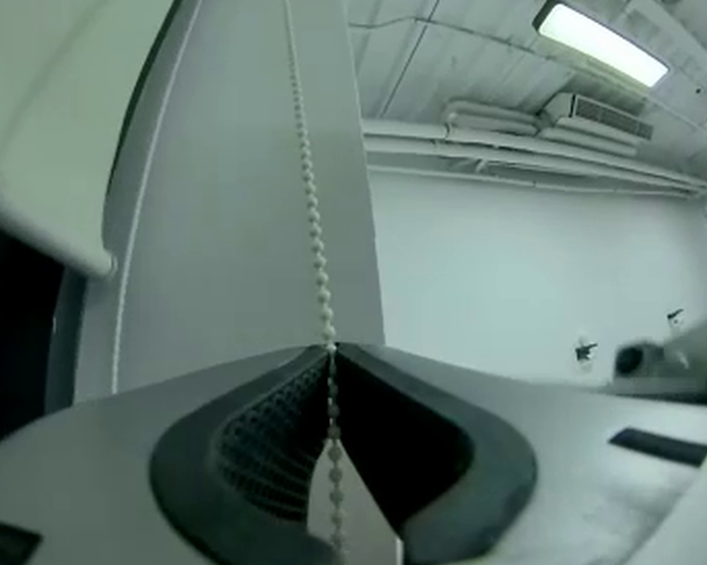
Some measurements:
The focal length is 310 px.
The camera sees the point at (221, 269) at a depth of 24.4 cm.
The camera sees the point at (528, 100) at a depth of 217.7 cm.
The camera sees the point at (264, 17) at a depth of 30.8 cm.
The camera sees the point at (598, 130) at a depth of 225.1 cm.
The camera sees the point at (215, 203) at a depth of 25.1 cm.
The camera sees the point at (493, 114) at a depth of 224.4 cm.
